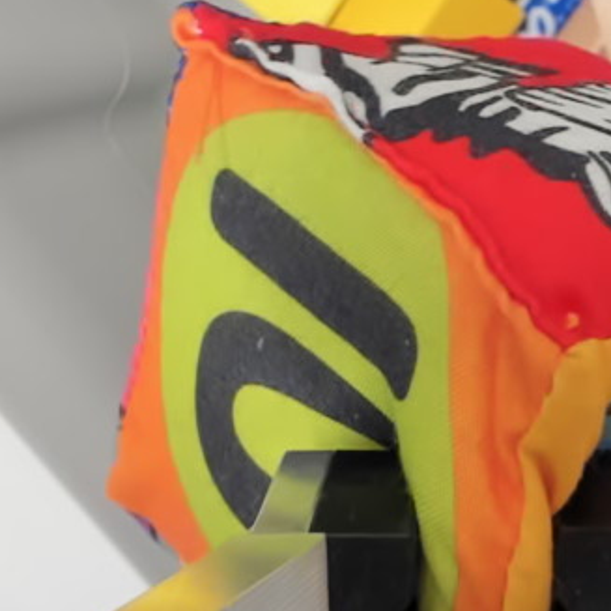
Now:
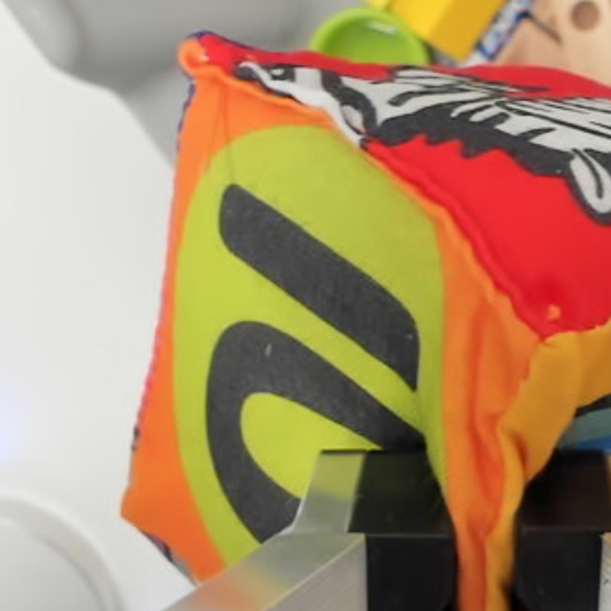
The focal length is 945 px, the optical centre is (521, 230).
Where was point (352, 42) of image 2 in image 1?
hidden
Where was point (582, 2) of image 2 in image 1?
out of view
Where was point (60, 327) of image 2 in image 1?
out of view
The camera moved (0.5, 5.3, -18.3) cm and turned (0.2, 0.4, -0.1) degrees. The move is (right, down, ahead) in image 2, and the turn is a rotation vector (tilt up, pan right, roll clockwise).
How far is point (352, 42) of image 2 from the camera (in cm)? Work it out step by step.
Same point in image 1: hidden, so can't triangulate
Estimated depth ~ 45.6 cm
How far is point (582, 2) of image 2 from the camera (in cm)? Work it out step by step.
Same point in image 1: out of view, so can't triangulate
Estimated depth ~ 42.8 cm
